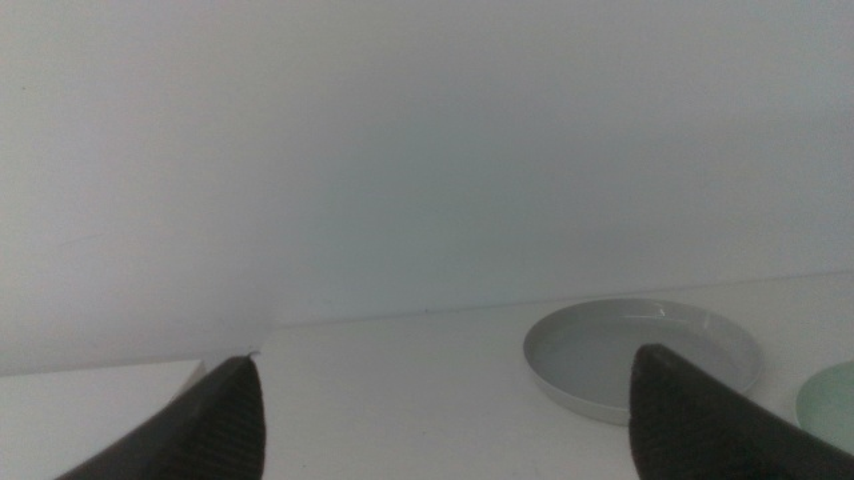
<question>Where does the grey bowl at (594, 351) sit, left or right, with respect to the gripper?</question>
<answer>Right.</answer>
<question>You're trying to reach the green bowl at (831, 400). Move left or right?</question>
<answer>Right.</answer>
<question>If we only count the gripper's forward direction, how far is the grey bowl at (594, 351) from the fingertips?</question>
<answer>Around 35.9 centimetres.</answer>
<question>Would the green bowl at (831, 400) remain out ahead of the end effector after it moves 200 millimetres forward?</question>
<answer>Yes.</answer>
